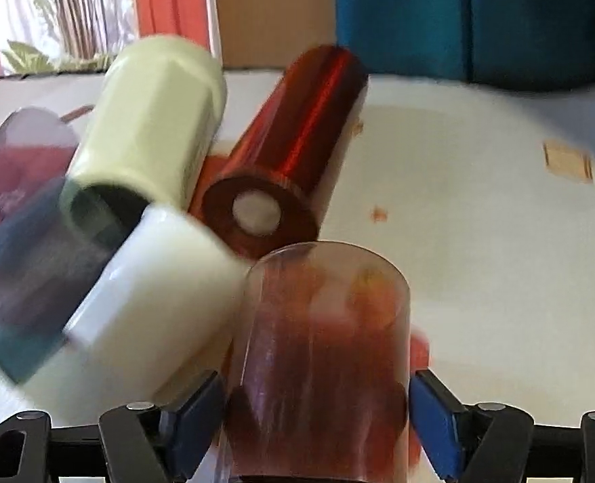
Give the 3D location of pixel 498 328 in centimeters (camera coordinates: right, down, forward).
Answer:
(9.6, 4.1, 22.6)

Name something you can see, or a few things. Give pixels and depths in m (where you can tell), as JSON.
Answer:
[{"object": "red metallic cup", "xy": [293, 152], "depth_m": 0.254}, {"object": "white cup", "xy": [158, 294], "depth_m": 0.191}, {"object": "dark teal cup", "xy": [15, 287], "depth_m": 0.192}, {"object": "clear brown cup", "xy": [320, 368]}, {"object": "cream cup", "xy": [151, 131], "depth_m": 0.256}, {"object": "purple tinted cup", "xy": [2, 179], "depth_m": 0.255}]

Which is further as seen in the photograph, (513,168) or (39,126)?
(513,168)

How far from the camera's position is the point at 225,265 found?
0.20 m

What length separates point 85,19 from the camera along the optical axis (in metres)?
0.66

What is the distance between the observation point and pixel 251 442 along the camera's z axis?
11.6cm

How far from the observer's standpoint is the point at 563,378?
201mm

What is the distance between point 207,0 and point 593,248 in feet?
1.93

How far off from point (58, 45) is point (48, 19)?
4.8 cm

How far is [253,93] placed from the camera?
422 mm

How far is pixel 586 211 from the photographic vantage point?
0.29 metres

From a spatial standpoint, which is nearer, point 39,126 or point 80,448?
point 80,448

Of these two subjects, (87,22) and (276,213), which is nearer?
(276,213)

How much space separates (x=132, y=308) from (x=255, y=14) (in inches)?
20.25

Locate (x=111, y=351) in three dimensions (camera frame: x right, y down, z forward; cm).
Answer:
(-7.1, 4.1, 18.1)

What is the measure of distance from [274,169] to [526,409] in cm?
15.9

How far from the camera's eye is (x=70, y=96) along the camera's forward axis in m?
0.46

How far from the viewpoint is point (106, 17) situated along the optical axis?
652mm
